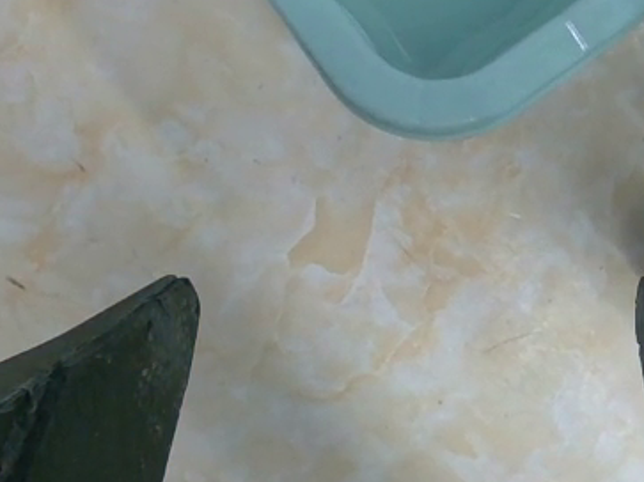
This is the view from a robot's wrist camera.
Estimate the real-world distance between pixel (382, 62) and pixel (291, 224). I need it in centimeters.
approx 15.8 cm
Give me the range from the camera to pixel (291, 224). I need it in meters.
About 0.325 m.
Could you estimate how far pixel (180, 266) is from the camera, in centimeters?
Looks like 33.2 cm.
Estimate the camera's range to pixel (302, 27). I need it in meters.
0.176 m or so.
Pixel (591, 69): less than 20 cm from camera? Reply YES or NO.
NO
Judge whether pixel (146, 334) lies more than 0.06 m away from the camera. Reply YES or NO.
YES
